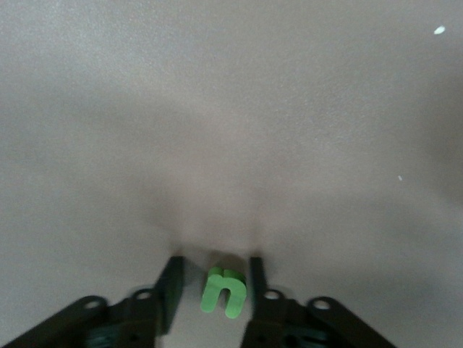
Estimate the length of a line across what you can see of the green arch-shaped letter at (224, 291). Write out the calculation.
Physical size ~ 2.3 cm
Edge pixels: (204, 287), (245, 297)
Size in the image = sqrt((245 - 204)**2 + (297 - 287)**2) = 42 px
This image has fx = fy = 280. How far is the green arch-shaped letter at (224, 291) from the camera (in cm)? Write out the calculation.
Depth = focal length * physical size / size in the image = 280 * 2.3 / 42 = 15.3 cm
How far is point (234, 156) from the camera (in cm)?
14.4
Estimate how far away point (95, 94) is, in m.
0.135
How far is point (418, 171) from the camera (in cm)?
15.1
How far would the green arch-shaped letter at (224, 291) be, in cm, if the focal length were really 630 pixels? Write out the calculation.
Depth = focal length * physical size / size in the image = 630 * 2.3 / 42 = 34.5 cm
